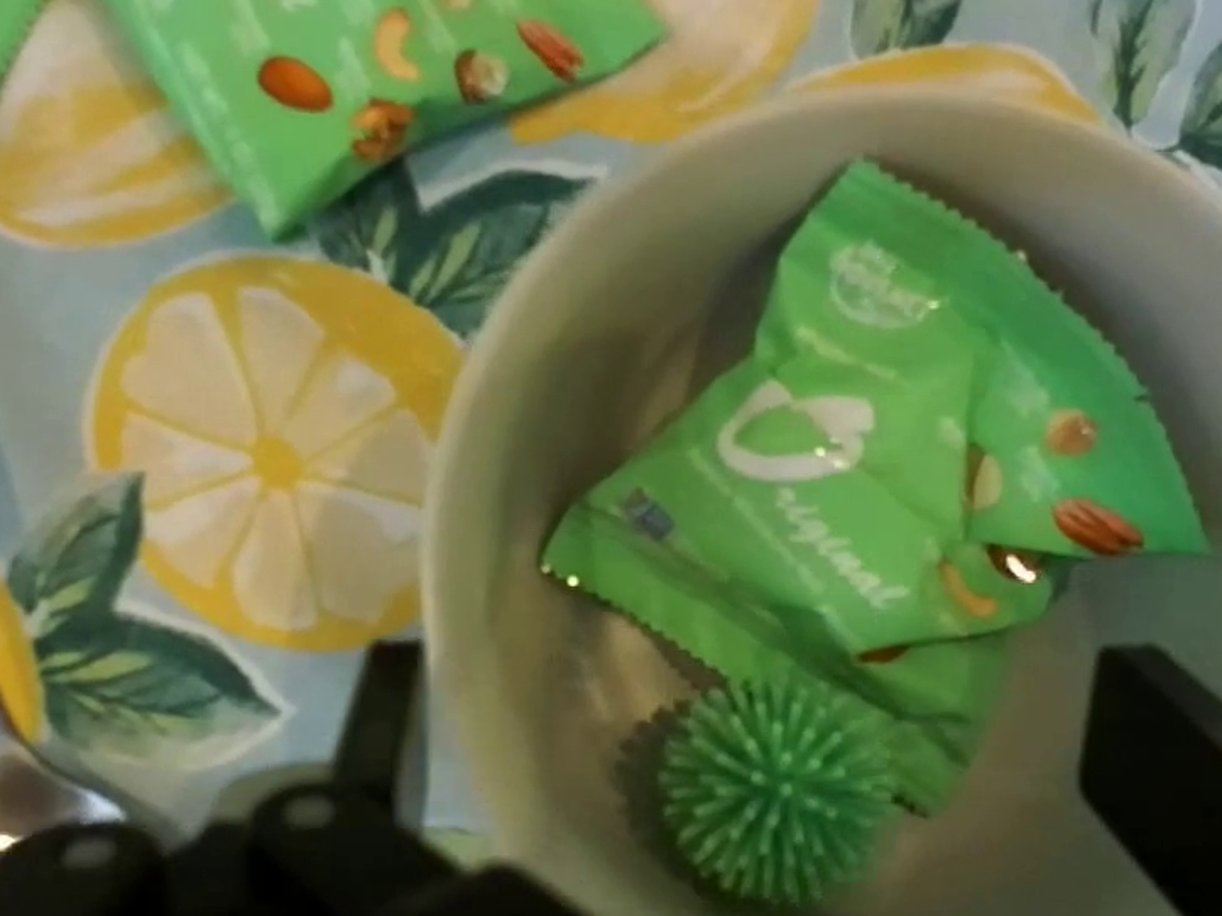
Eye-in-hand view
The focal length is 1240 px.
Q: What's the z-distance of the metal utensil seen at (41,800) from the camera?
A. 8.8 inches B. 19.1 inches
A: A
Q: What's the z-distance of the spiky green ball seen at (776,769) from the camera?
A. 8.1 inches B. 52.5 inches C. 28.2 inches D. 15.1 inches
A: A
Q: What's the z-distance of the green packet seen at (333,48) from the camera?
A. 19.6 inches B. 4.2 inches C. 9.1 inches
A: C
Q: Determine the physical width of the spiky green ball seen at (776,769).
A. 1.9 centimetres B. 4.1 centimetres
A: B
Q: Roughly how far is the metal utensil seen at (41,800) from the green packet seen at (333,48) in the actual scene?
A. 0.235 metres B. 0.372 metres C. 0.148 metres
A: C
